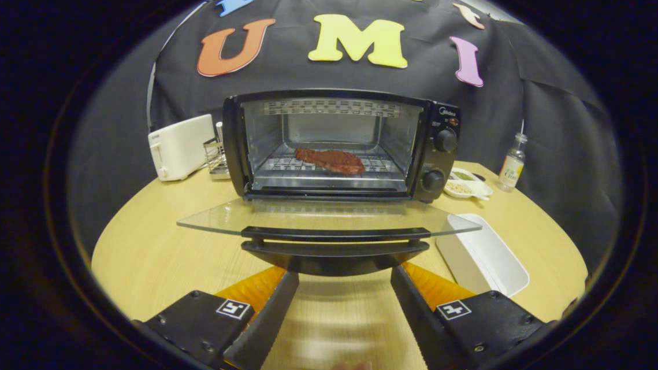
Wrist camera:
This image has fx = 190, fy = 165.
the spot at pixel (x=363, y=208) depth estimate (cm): 30.0
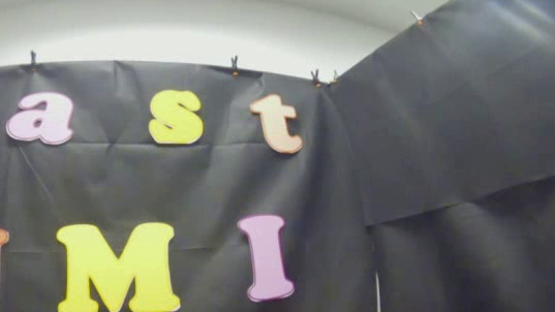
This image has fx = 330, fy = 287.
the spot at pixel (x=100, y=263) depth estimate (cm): 78.0
